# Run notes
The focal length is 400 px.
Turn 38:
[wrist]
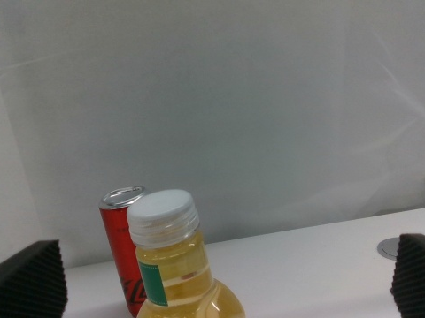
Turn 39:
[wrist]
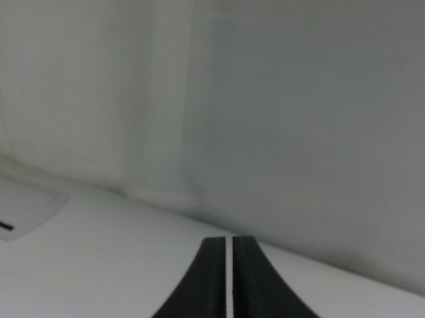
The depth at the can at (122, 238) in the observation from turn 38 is 0.430 meters.
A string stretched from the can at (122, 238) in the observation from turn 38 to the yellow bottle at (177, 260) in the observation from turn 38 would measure 0.228 meters.
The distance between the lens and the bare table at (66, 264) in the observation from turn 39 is 0.537 meters.
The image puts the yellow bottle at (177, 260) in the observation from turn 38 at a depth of 0.217 meters.
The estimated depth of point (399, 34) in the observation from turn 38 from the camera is 0.572 meters.
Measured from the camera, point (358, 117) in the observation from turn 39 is 0.492 meters away.
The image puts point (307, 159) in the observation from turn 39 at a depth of 0.542 meters.
